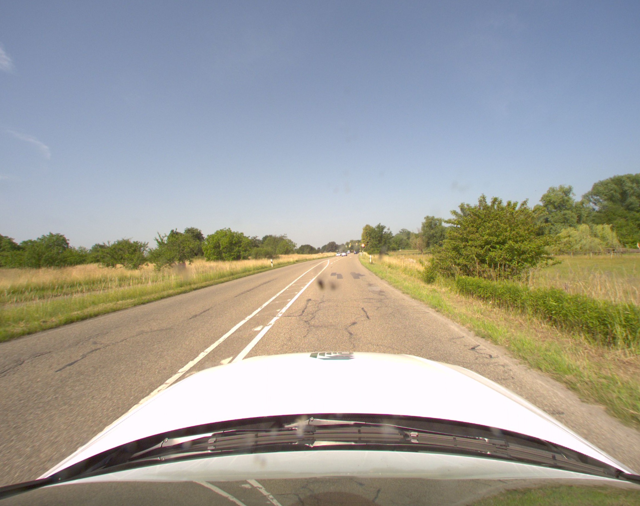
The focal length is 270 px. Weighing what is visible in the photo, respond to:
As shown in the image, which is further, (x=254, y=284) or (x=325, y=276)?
(x=325, y=276)

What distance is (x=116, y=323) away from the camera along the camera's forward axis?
628 centimetres

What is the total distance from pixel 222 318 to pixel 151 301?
14.7 ft

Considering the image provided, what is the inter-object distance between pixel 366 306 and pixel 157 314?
18.1ft

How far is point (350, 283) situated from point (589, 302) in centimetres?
899

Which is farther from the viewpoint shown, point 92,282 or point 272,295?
point 92,282

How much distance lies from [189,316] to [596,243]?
68.8m

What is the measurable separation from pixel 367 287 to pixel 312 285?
8.66 feet

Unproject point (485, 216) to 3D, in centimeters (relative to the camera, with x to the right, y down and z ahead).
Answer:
(652, -142, 1029)

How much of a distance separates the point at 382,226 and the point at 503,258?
38833mm

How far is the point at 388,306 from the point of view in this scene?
24.1 feet

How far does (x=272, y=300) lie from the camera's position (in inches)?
347

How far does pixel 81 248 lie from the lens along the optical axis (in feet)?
255

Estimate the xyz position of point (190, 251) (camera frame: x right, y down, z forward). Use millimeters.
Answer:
(-14475, -120, 30437)

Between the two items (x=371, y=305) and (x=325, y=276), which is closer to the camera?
(x=371, y=305)

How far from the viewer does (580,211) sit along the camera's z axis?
2776 inches

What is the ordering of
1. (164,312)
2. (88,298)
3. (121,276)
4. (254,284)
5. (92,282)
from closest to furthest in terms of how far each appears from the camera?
(164,312) → (88,298) → (254,284) → (92,282) → (121,276)

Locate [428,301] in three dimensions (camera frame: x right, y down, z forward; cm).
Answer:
(311, 138, 750)

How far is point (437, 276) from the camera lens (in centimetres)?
1195

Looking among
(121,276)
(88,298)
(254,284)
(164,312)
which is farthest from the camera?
(121,276)

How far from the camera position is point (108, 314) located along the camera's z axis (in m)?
7.31

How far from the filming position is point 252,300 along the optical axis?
349 inches

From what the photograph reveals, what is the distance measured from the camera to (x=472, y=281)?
8523 mm
